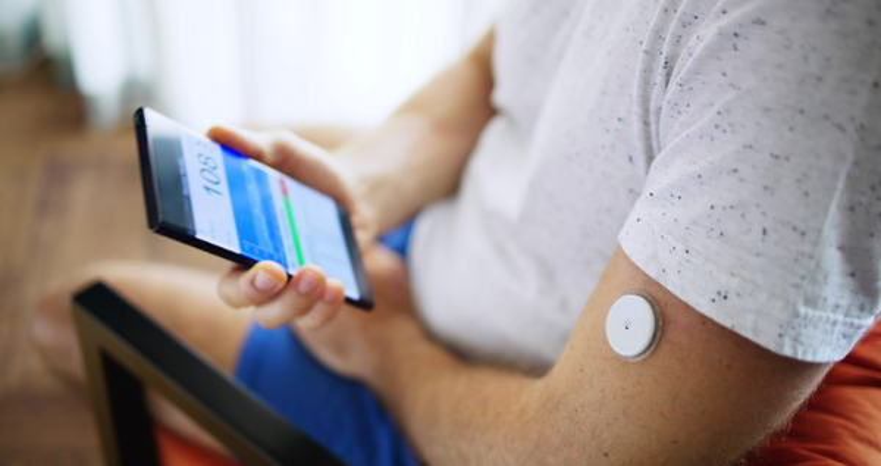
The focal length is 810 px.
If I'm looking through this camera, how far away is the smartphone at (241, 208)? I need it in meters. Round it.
Around 0.43 m.
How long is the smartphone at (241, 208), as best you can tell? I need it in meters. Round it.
Around 0.14 m.
